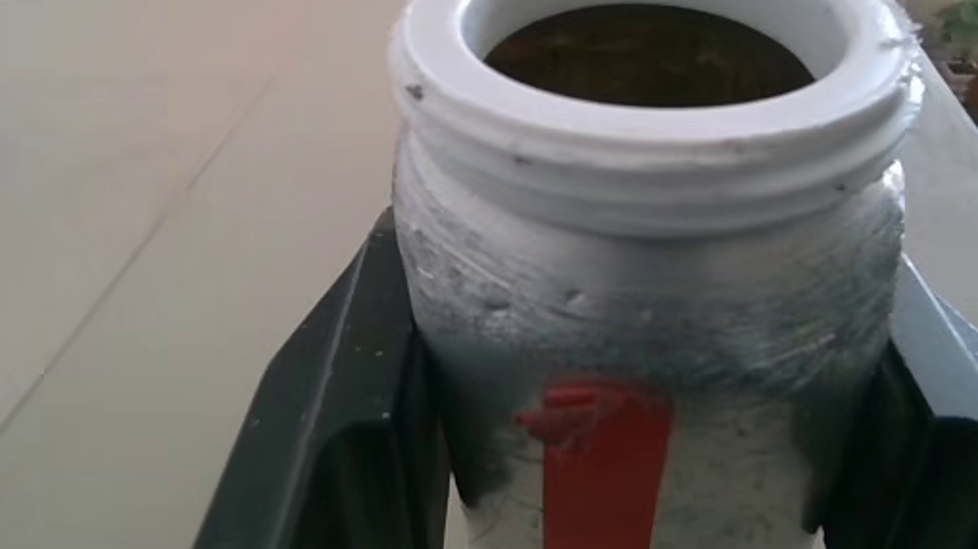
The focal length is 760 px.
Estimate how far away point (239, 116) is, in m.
0.436
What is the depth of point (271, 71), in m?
0.481
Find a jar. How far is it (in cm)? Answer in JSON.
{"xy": [654, 288], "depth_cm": 5.4}
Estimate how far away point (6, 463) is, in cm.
25.4
